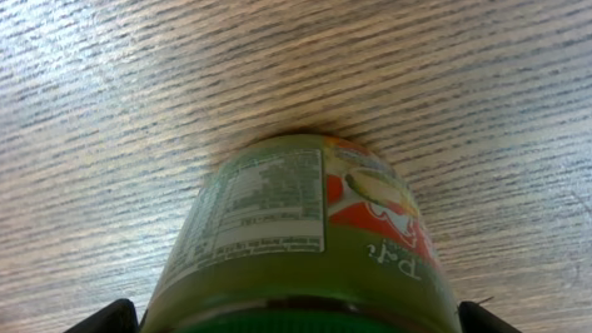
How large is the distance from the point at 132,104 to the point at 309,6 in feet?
0.176

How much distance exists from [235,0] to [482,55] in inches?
2.40

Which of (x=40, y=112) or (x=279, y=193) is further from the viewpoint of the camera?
(x=40, y=112)

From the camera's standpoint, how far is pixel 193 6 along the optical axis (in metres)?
0.096

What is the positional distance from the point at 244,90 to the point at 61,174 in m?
0.063

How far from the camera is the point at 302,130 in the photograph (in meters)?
0.111

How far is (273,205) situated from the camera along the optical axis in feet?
0.254

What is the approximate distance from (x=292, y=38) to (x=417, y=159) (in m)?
0.048

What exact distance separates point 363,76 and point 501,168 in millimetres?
48

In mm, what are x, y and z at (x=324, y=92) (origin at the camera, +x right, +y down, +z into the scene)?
(7, -19, 105)

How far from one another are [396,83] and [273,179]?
4.2cm

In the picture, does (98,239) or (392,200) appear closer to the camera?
(392,200)

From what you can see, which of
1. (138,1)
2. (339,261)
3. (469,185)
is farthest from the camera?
(469,185)

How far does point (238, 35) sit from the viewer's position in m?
0.099

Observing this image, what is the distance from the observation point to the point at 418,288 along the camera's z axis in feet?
0.226

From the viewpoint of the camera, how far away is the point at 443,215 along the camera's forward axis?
123mm

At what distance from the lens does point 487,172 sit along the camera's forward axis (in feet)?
0.377

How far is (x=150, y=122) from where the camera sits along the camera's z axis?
0.112 meters

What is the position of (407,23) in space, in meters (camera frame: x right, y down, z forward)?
(0.026, -0.034, 0.096)

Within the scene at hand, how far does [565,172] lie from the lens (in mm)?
114

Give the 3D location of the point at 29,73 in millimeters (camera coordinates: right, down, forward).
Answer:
(-70, -25, 106)

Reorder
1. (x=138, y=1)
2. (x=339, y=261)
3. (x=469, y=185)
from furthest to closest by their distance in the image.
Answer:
(x=469, y=185) → (x=138, y=1) → (x=339, y=261)

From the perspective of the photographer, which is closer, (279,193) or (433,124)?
(279,193)
